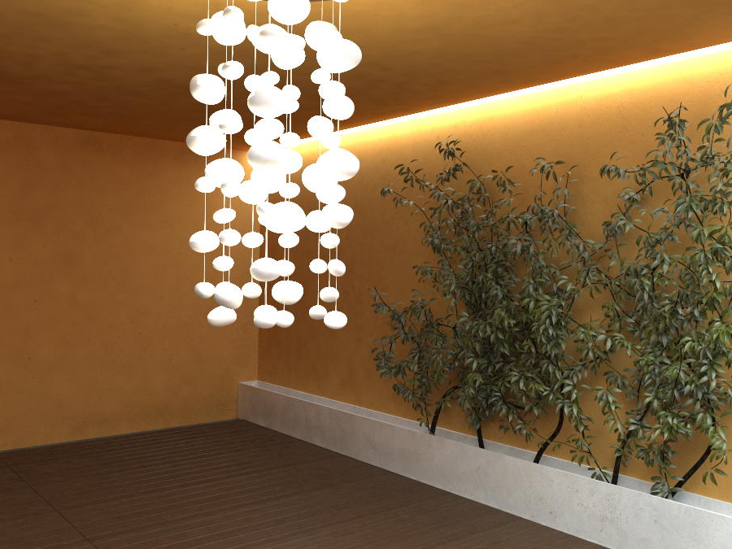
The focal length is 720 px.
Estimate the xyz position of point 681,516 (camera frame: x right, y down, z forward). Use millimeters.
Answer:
(1784, 1363, 4128)

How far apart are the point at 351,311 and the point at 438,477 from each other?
1.88m

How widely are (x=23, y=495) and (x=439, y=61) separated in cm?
425

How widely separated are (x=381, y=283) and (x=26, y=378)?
134 inches

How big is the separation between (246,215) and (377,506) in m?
3.98

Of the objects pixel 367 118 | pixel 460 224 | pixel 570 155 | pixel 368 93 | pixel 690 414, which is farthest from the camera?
pixel 367 118

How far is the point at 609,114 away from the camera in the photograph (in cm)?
475

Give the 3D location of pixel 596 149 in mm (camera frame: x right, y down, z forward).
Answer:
(1542, -838, 4828)

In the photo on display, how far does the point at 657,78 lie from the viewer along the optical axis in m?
4.50

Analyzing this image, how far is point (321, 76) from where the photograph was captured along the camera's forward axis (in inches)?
117

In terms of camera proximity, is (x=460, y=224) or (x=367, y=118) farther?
(x=367, y=118)

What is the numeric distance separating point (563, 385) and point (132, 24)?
3.44 m

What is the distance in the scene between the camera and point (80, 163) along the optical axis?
6.91 m

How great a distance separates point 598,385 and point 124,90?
13.0 feet

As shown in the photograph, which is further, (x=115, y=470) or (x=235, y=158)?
(x=235, y=158)

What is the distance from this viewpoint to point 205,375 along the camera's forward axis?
7797mm

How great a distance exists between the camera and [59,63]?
458cm

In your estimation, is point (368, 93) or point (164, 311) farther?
point (164, 311)

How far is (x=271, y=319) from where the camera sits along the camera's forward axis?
2472 millimetres

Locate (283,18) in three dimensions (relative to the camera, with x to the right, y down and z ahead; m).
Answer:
(-0.31, -0.95, 2.66)

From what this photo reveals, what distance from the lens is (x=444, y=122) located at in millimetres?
5925

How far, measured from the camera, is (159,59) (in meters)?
4.48

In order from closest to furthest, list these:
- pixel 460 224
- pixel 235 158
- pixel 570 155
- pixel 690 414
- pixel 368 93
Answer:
pixel 690 414 → pixel 570 155 → pixel 368 93 → pixel 460 224 → pixel 235 158
